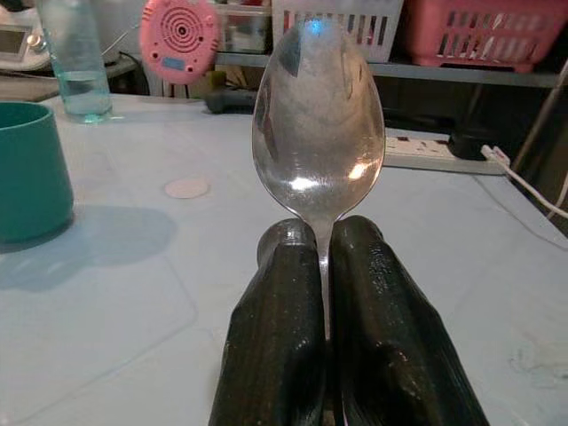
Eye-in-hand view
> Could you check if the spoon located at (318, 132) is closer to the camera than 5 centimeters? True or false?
False
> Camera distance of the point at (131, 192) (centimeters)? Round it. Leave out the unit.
36
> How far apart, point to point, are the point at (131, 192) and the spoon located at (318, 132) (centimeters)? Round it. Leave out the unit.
30
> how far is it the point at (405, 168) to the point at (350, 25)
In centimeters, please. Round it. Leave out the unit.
30
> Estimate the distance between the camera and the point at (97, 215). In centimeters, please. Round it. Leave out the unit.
32
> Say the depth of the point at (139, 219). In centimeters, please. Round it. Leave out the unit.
32
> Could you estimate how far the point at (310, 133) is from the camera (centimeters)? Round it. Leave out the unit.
11
